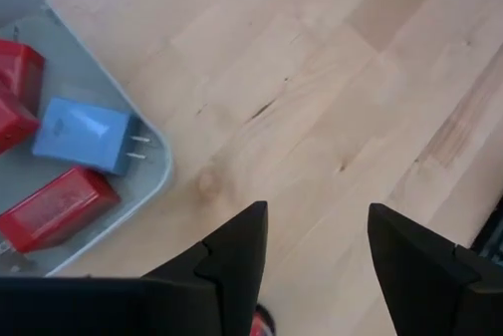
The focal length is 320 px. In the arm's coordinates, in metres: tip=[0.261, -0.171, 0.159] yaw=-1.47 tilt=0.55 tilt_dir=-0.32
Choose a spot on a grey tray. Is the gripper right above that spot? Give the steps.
Grey tray: at (155, 167)
Where the gripper would land: (250, 211)
Error right in the picture ≈ -0.077 m
Error up in the picture ≈ 0.036 m
Picture right, in the arm's axes = (cos(yaw), sin(yaw)) = (cos(-1.47), sin(-1.47)) = (0.101, -0.995)
Picture up, in the arm's axes = (-sin(yaw), cos(yaw)) = (0.995, 0.101)
Move = error right × picture right + error up × picture up = -0.077 × (0.101, -0.995) + 0.036 × (0.995, 0.101) = (0.028, 0.080) m
Target = tip + move = (0.261, -0.171) + (0.028, 0.080) = (0.289, -0.091) m
Distance to move = √(0.028² + 0.080²) = 0.085 m
Lined up (within 0.02 m)? 0.085 ≥ 0.02, so no
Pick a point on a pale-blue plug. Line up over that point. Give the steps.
Pale-blue plug: at (83, 135)
Where the gripper would land: (250, 211)
Error right in the picture ≈ -0.123 m
Error up in the picture ≈ 0.054 m
Picture right, in the arm's axes = (cos(yaw), sin(yaw)) = (cos(-1.47), sin(-1.47)) = (0.101, -0.995)
Picture up, in the arm's axes = (-sin(yaw), cos(yaw)) = (0.995, 0.101)
Move = error right × picture right + error up × picture up = -0.123 × (0.101, -0.995) + 0.054 × (0.995, 0.101) = (0.041, 0.128) m
Target = tip + move = (0.261, -0.171) + (0.041, 0.128) = (0.302, -0.043) m
Distance to move = √(0.041² + 0.128²) = 0.134 m
Lined up before moving (within 0.02 m)? 0.134 ≥ 0.02, so no
